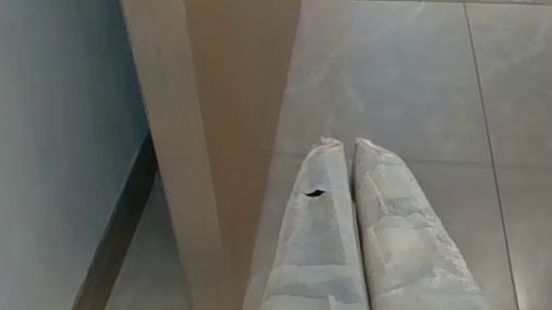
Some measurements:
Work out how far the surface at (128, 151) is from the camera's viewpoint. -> approximately 105.0 centimetres
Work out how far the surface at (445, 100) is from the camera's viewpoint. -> approximately 129.8 centimetres
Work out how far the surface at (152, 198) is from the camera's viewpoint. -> approximately 110.5 centimetres
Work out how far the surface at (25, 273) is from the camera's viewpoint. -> approximately 73.8 centimetres
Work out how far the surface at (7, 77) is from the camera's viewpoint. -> approximately 69.2 centimetres
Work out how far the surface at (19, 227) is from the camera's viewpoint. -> approximately 72.1 centimetres
